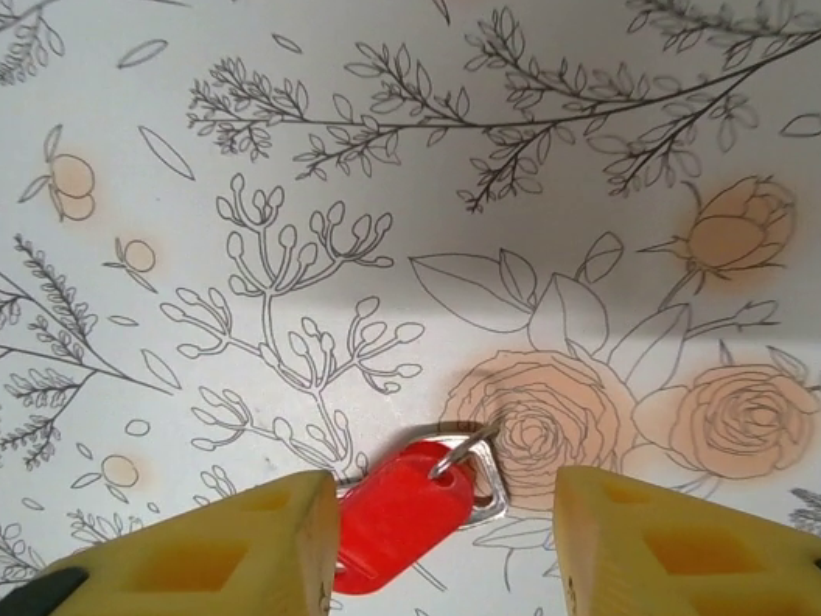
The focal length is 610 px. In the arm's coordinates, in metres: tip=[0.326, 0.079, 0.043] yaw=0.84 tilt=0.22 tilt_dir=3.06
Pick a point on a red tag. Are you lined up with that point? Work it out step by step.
Red tag: at (400, 512)
Spot straight below the gripper: (464, 394)
Gap right in the image ~ -0.013 m
Gap up in the image ~ -0.025 m
Image right, in the arm's axes = (cos(yaw), sin(yaw)) = (cos(0.84), sin(0.84)) = (0.667, 0.745)
Image up, in the arm's axes = (-sin(yaw), cos(yaw)) = (-0.745, 0.667)
Move = gap right * image right + gap up * image up = -0.013 * (0.667, 0.745) + (-0.025) * (-0.745, 0.667) = (0.010, -0.026) m
New position = tip + move = (0.326, 0.079) + (0.010, -0.026) = (0.336, 0.053) m
Length of the move = sqrt(0.010**2 + (-0.026)**2) = 0.028 m
Lined up (within 0.02 m)? 0.028 >= 0.02, so no
